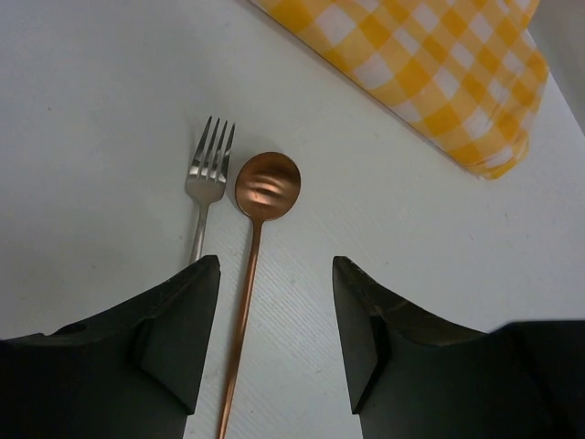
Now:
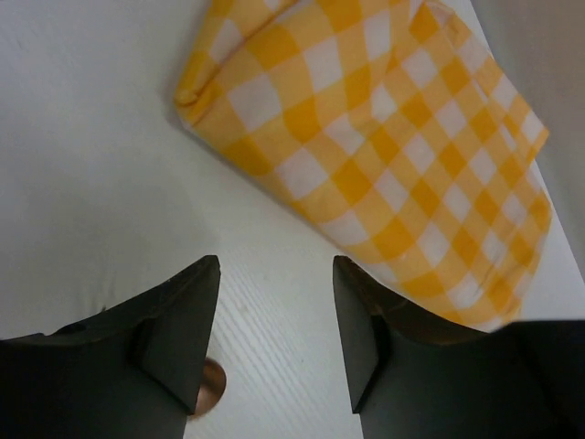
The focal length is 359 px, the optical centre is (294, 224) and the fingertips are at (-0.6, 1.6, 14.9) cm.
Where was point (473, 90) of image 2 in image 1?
out of view
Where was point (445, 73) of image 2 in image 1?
out of view
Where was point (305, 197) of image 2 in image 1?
[340, 42]
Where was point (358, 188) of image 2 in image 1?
[380, 36]
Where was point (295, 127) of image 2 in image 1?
out of view
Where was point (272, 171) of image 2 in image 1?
[313, 22]
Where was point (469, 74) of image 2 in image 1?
out of view
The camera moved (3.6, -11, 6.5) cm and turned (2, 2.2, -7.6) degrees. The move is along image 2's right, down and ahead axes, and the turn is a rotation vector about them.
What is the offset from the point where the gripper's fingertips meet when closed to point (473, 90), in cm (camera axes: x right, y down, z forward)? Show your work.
Same point in image 1: out of view, so can't triangulate
Depth by eye: about 30.6 cm
Right of the camera: about 15.4 cm
Down from the camera: about -11.6 cm
Offset = (right, down, depth) - fingertips = (15.4, -11.6, 30.6) - (-0.6, 1.6, 14.9) = (16.0, -13.2, 15.7) cm
Would the fingertips close on that exact spot? no
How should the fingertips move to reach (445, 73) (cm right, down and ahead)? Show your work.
Same point in image 1: out of view, so can't triangulate
Depth by eye: about 29.4 cm
Right of the camera: about 12.5 cm
Down from the camera: about -12.5 cm
Offset = (right, down, depth) - fingertips = (12.5, -12.5, 29.4) - (-0.6, 1.6, 14.9) = (13.1, -14.1, 14.5) cm
Would the fingertips close on that exact spot? no
